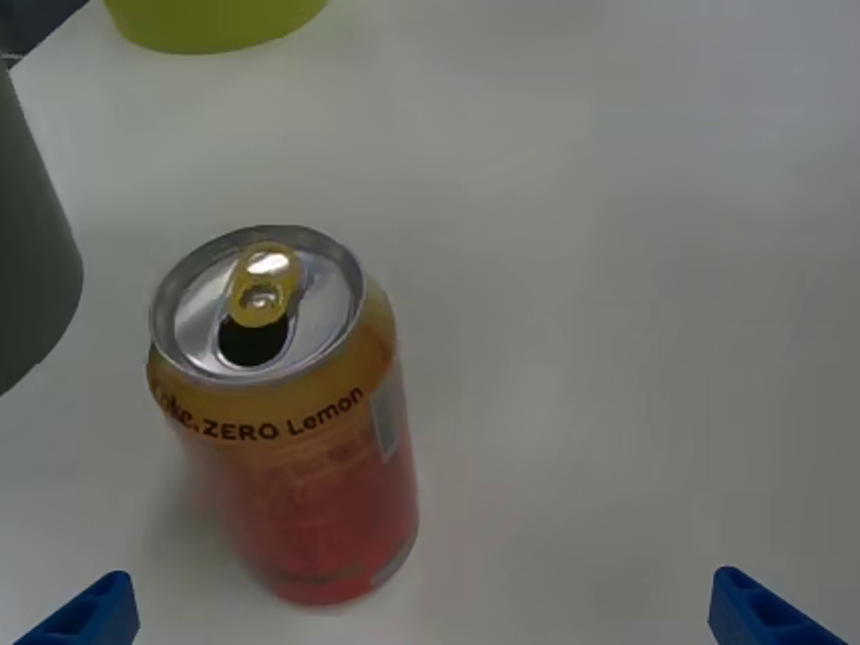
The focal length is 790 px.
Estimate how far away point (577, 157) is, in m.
0.428
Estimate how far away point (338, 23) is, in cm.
53.5
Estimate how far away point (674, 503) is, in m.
0.294
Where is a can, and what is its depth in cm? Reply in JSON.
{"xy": [286, 378], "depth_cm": 18.5}
